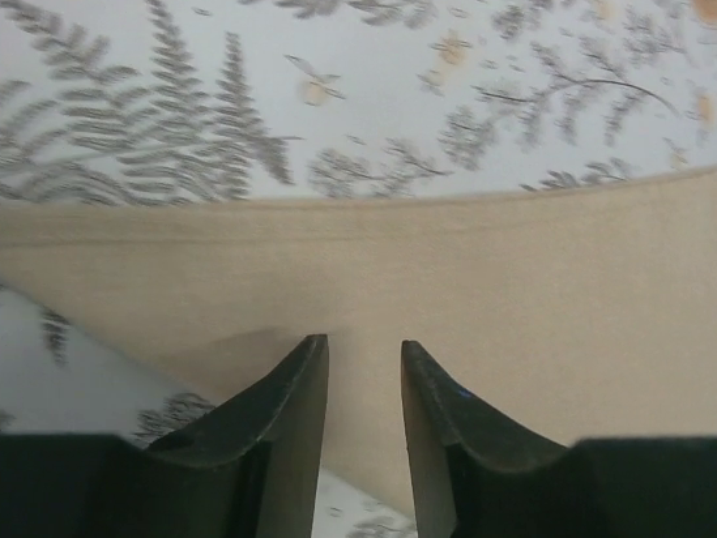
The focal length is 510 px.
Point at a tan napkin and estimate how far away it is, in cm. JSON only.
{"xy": [628, 308], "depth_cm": 25.5}
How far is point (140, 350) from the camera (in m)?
0.148
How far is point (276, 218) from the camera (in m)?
0.167
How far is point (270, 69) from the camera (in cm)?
16.5
